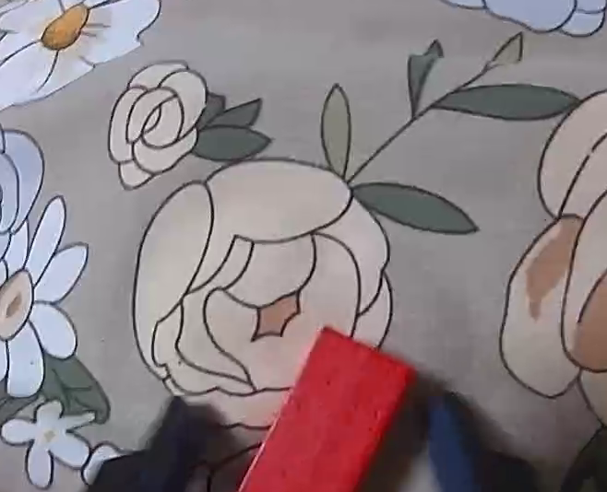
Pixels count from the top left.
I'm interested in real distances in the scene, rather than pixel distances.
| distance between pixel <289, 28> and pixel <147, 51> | 2 inches |
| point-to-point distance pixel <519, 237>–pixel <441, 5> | 3 inches |
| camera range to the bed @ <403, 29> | 6 inches |
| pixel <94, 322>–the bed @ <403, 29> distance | 4 inches |
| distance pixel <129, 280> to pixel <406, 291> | 3 inches |
